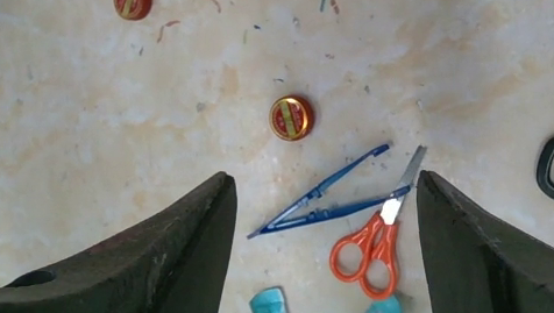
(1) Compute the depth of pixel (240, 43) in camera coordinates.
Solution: 30.2 centimetres
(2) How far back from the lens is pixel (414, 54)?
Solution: 25.3 centimetres
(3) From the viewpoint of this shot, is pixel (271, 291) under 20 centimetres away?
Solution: no
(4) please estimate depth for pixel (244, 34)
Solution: 29.9 centimetres
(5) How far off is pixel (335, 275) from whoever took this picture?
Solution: 29.7 centimetres
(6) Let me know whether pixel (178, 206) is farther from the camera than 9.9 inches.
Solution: no
